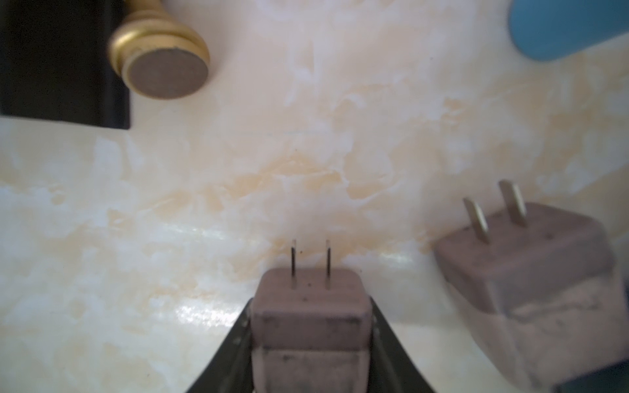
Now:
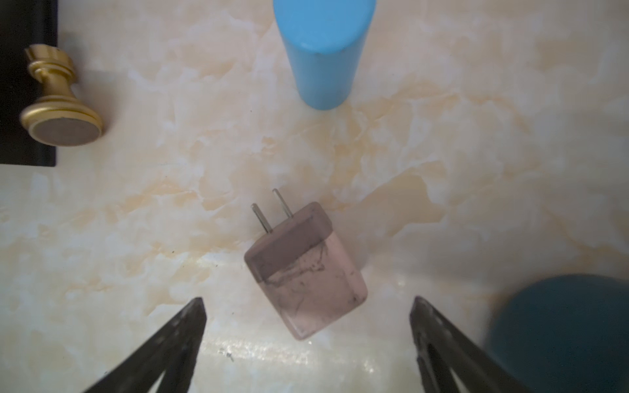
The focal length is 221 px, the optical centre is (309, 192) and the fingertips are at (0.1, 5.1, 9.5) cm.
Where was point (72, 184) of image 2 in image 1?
[156, 156]
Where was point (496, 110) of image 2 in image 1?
out of view
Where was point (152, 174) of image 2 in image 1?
[275, 145]
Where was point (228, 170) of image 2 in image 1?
[389, 144]
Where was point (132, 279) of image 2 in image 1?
[242, 284]
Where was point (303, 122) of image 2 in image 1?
[509, 79]
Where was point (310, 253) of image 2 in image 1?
[586, 284]
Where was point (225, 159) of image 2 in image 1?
[385, 128]
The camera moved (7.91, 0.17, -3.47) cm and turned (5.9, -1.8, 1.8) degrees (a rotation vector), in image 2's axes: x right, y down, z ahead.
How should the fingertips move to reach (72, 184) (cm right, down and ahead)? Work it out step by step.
Match in image 1: (156, 156)
Lens distortion: small
Without the rotation = (156, 156) rotated by (-5.9, 1.8, -1.8) degrees = (167, 184)
Disparity in x = 167 - 72 = 95 px
Pixels from centre = 167 - 309 = -142 px
Depth = (focal length * move right - pixels from centre * move ahead) / disparity = (221 * 7.91 - (-142) * (-3.47)) / 95 = (1748.11 - 492.74) / 95 = 1255.37 / 95 = 13.2 cm
Right of the camera = (x - centre x) * depth / focal length = (72 - 309) * 13.2 / 221 = -14.2 cm
Down from the camera = (y - centre y) * depth / focal length = (184 - 192) * 13.2 / 221 = -0.5 cm
Offset = (right, down, depth) - fingertips = (-14.2, -0.5, 13.2) - (0.1, 5.1, 9.5) = (-14.3, -5.6, 3.7) cm
Between the fingers? no
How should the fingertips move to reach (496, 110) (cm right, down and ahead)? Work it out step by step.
Match in image 1: out of view, so can't triangulate
Depth by eye ~ 11.0 cm
Right of the camera ~ 9.4 cm
Down from the camera ~ -3.8 cm
Offset = (right, down, depth) - fingertips = (9.4, -3.8, 11.0) - (0.1, 5.1, 9.5) = (9.3, -8.9, 1.5) cm
Between the fingers? no
